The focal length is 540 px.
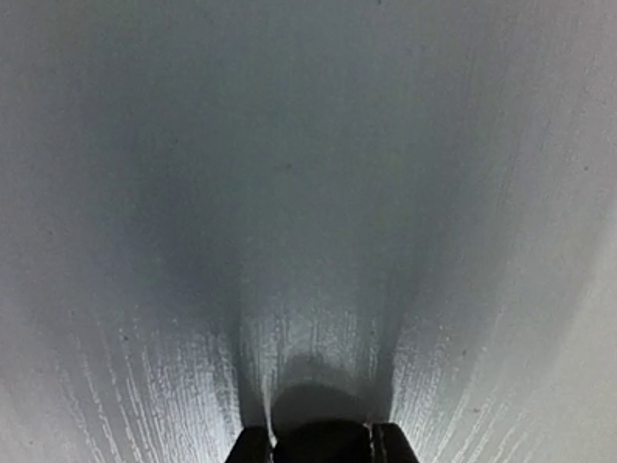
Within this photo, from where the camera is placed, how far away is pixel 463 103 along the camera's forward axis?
2.42 inches

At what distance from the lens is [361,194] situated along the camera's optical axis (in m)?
0.068

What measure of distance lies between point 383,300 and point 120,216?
0.039m

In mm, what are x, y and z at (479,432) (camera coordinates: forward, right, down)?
(103, 35, 43)

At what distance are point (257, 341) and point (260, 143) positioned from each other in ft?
0.110

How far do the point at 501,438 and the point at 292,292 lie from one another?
0.211ft

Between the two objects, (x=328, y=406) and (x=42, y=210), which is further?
(x=328, y=406)

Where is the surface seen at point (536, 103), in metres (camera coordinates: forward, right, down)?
(0.062, 0.029, -0.016)

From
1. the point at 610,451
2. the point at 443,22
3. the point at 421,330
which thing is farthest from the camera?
the point at 610,451

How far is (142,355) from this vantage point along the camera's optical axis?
0.083 m

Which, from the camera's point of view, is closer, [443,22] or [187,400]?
[443,22]

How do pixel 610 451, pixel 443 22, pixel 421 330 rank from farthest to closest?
pixel 610 451, pixel 421 330, pixel 443 22

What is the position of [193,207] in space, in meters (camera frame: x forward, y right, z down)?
(0.067, -0.015, -0.003)

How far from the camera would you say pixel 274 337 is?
82mm

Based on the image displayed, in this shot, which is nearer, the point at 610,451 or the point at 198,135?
the point at 198,135

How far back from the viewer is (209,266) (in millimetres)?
73

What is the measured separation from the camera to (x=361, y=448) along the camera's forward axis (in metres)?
0.096

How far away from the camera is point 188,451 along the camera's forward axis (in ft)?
0.328

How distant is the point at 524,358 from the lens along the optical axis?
9.0 cm

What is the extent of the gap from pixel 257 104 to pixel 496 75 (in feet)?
0.095

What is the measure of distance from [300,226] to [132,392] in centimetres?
4.6

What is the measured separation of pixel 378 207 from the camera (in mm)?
69

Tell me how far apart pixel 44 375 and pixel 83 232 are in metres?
0.035
